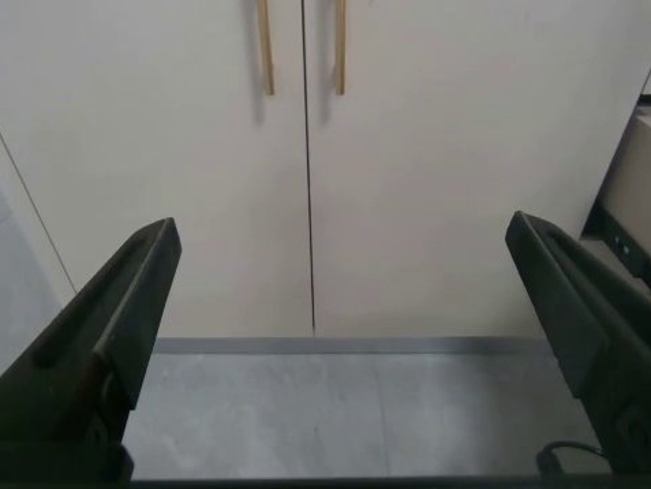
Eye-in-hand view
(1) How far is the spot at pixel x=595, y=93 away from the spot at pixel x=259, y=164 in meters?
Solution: 0.419 m
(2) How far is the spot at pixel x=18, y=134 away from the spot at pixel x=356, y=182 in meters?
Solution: 0.446 m
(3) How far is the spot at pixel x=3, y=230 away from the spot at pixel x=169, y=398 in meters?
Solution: 0.403 m
